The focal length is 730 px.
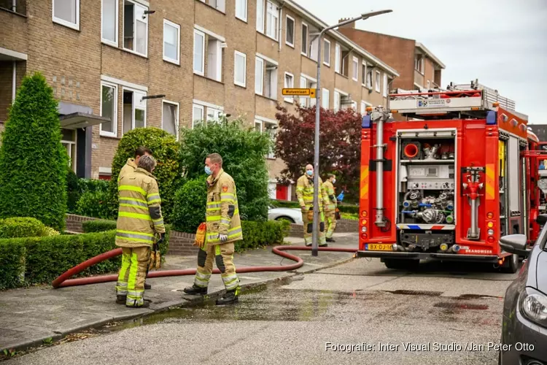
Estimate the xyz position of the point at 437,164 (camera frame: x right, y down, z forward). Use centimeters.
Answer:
(282, -31, 1253)

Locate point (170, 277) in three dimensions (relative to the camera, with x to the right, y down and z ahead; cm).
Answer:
(-164, 151, 1155)

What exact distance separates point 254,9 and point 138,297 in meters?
25.1

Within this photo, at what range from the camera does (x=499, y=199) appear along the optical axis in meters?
12.4

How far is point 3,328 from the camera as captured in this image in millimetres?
7277

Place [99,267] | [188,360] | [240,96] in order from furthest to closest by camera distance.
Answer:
[240,96] > [99,267] > [188,360]

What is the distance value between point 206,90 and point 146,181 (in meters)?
20.0

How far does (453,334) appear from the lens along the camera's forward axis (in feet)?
24.0

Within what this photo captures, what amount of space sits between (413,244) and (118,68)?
13.8 meters

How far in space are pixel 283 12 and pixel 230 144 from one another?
20.1 m

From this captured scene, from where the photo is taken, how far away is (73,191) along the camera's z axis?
18.2m

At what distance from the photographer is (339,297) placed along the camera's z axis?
10008 mm

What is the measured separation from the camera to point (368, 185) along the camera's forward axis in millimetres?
12883

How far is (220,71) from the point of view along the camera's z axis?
29.8m

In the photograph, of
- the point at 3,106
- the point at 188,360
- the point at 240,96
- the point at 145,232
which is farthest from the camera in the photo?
the point at 240,96

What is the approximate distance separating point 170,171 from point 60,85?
6153mm

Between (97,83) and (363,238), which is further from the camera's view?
(97,83)

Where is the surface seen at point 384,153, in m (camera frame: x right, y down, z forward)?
(1.97, -0.51, 12.85)

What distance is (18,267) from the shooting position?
32.2 feet

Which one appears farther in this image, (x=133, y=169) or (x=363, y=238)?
(x=363, y=238)

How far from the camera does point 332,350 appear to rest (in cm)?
658

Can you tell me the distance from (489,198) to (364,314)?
450cm

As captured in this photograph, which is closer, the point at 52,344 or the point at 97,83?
the point at 52,344
